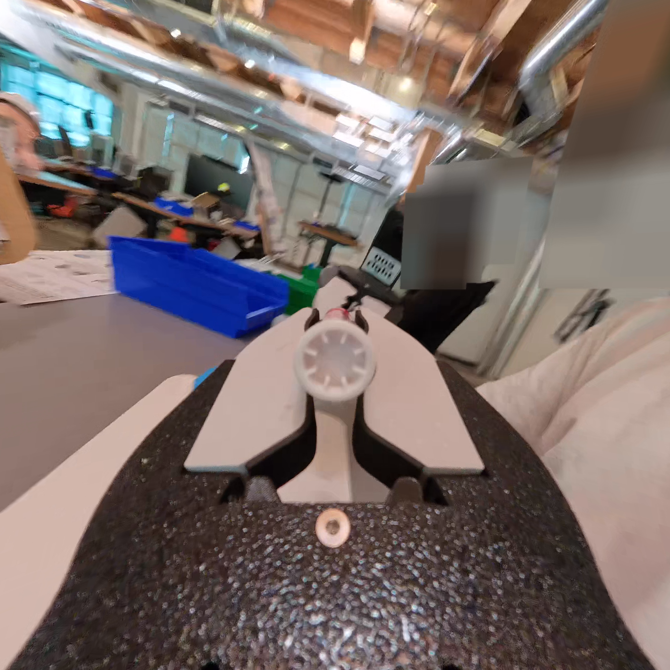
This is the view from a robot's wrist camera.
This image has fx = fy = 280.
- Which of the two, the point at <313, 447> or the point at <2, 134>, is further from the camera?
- Probably the point at <2, 134>.
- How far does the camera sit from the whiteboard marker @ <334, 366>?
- Somewhere near 71 mm.
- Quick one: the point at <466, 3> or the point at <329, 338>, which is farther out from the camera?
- That's the point at <466, 3>.
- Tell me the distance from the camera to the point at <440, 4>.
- Roughly 2718 mm from the viewpoint.
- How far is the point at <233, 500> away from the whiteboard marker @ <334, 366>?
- Looks like 37 mm.
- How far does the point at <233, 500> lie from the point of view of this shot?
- Around 61 mm.
